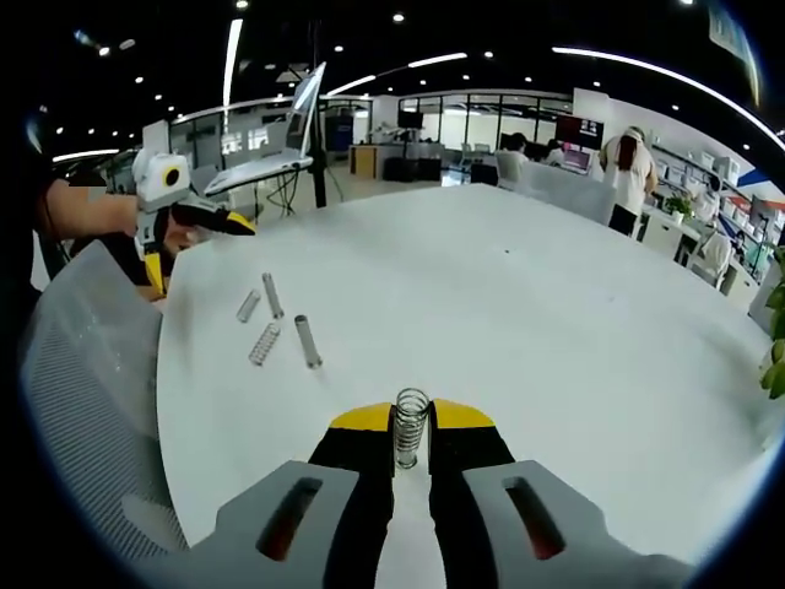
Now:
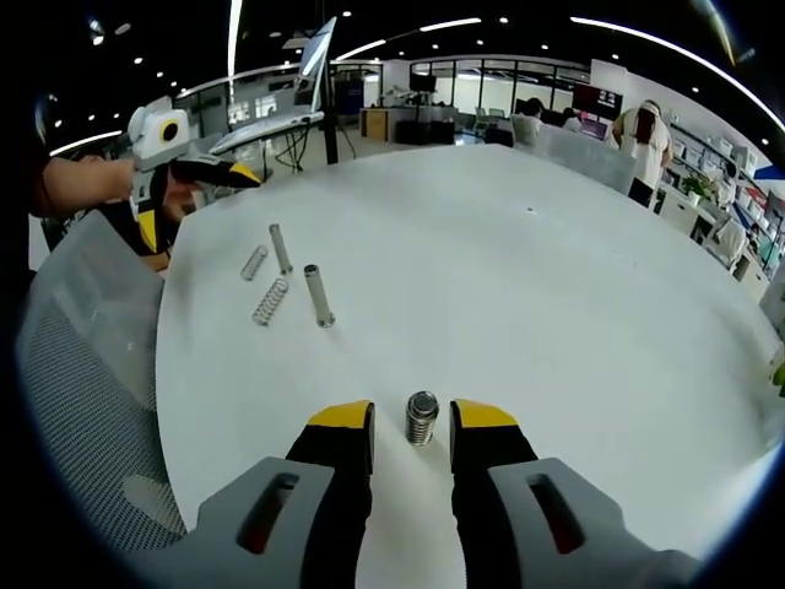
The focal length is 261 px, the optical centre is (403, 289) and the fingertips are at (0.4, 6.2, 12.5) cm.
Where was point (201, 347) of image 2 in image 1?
[201, 382]
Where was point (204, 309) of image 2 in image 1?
[203, 346]
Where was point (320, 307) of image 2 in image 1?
[309, 351]
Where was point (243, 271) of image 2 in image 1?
[238, 313]
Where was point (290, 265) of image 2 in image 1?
[281, 310]
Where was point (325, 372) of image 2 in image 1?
[313, 408]
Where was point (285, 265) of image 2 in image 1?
[276, 310]
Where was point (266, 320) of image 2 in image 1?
[261, 360]
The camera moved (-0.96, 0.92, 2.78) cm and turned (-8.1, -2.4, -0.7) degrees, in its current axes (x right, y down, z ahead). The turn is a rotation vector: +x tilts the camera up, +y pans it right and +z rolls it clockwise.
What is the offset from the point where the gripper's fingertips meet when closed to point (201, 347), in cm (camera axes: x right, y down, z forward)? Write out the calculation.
Match in image 1: (201, 382)
Lens distortion: too large to triangulate
Depth by eye ≈ 19.1 cm
Right of the camera ≈ -19.4 cm
Down from the camera ≈ 5.7 cm
From the fingertips = (right, down, depth) - fingertips = (-19.4, 5.7, 19.1) - (0.4, 6.2, 12.5) = (-19.8, -0.5, 6.6) cm
If I closed now, would that point be between the fingertips? no
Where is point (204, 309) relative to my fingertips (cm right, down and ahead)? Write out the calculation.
Match in image 1: (203, 346)
Lens distortion: too large to triangulate
Depth by eye ≈ 22.9 cm
Right of the camera ≈ -22.3 cm
Down from the camera ≈ 2.3 cm
From the fingertips = (right, down, depth) - fingertips = (-22.3, 2.3, 22.9) - (0.4, 6.2, 12.5) = (-22.7, -3.9, 10.4) cm
If I closed now, would that point be between the fingertips? no
